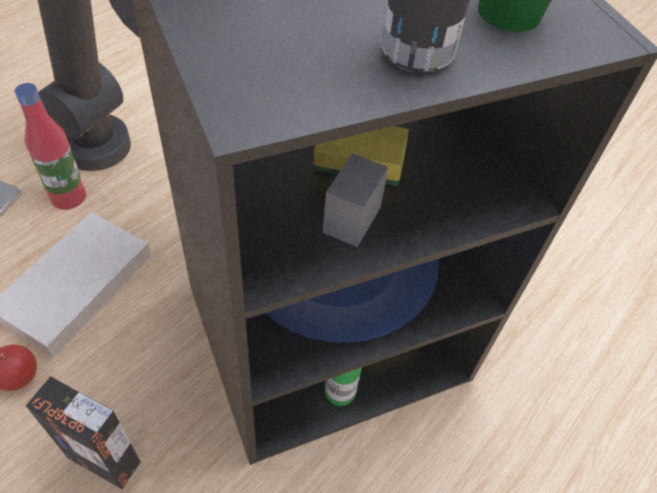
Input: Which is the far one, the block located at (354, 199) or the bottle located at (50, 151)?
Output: The bottle.
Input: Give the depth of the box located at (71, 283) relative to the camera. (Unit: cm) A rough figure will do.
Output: 95 centimeters.
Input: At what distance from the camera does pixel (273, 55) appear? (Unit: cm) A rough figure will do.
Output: 44 centimeters.
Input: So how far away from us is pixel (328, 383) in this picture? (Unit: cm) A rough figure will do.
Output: 86 centimeters.
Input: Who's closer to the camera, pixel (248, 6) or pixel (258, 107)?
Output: Pixel (258, 107).
